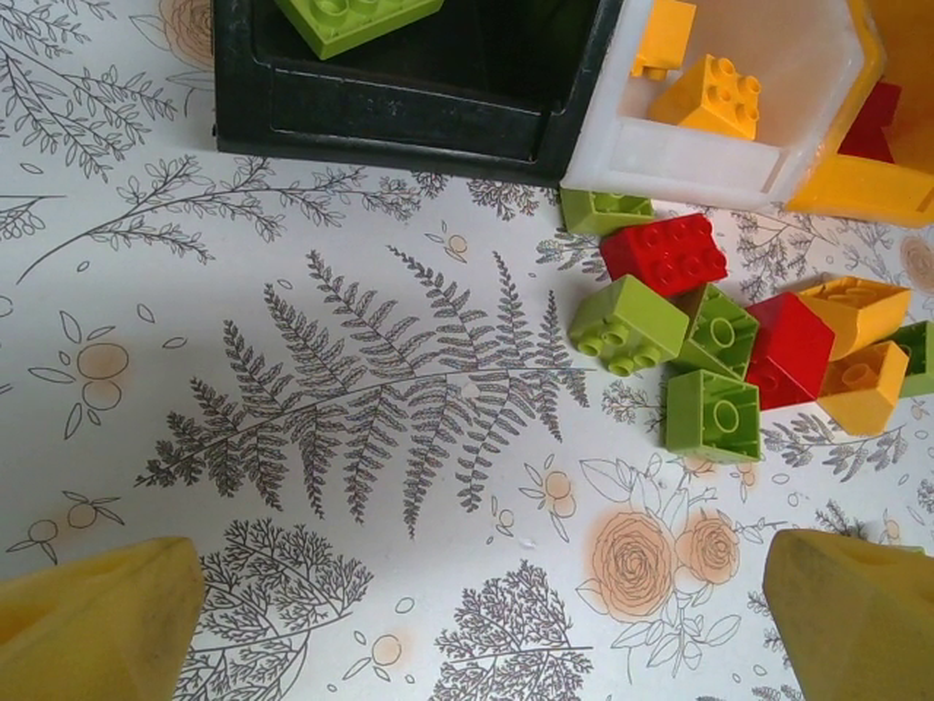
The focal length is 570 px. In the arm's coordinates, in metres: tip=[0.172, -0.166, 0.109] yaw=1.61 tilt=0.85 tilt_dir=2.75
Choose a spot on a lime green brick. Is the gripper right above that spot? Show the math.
Lime green brick: pixel (628, 327)
Going straight down, the gripper lands at: (349, 544)
Error right in the picture ~ 0.091 m
Error up in the picture ~ 0.073 m
Picture right, in the arm's axes = (cos(yaw), sin(yaw)) = (cos(1.61), sin(1.61)) = (-0.039, 0.999)
Picture up, in the arm's axes = (-sin(yaw), cos(yaw)) = (-0.999, -0.039)
Move = error right * picture right + error up * picture up = 0.091 * (-0.039, 0.999) + 0.073 * (-0.999, -0.039) = (-0.076, 0.088) m
New position = tip + move = (0.172, -0.166) + (-0.076, 0.088) = (0.096, -0.078) m
Distance to move = sqrt((-0.076)**2 + 0.088**2) = 0.116 m
Lined up (within 0.02 m)? 0.116 >= 0.02, so no
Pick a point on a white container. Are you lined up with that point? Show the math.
White container: pixel (799, 44)
Going straight down, the gripper lands at: (349, 544)
Error right in the picture ~ 0.169 m
Error up in the picture ~ 0.201 m
Picture right, in the arm's axes = (cos(yaw), sin(yaw)) = (cos(1.61), sin(1.61)) = (-0.039, 0.999)
Picture up, in the arm's axes = (-sin(yaw), cos(yaw)) = (-0.999, -0.039)
Move = error right * picture right + error up * picture up = 0.169 * (-0.039, 0.999) + 0.201 * (-0.999, -0.039) = (-0.207, 0.161) m
New position = tip + move = (0.172, -0.166) + (-0.207, 0.161) = (-0.035, -0.005) m
Distance to move = sqrt((-0.207)**2 + 0.161**2) = 0.262 m
Lined up (within 0.02 m)? 0.262 >= 0.02, so no
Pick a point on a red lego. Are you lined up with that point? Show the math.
Red lego: pixel (673, 254)
Going straight down, the gripper lands at: (349, 544)
Error right in the picture ~ 0.125 m
Error up in the picture ~ 0.112 m
Picture right, in the arm's axes = (cos(yaw), sin(yaw)) = (cos(1.61), sin(1.61)) = (-0.039, 0.999)
Picture up, in the arm's axes = (-sin(yaw), cos(yaw)) = (-0.999, -0.039)
Move = error right * picture right + error up * picture up = 0.125 * (-0.039, 0.999) + 0.112 * (-0.999, -0.039) = (-0.117, 0.121) m
New position = tip + move = (0.172, -0.166) + (-0.117, 0.121) = (0.055, -0.045) m
Distance to move = sqrt((-0.117)**2 + 0.121**2) = 0.168 m
Lined up (within 0.02 m)? 0.168 >= 0.02, so no
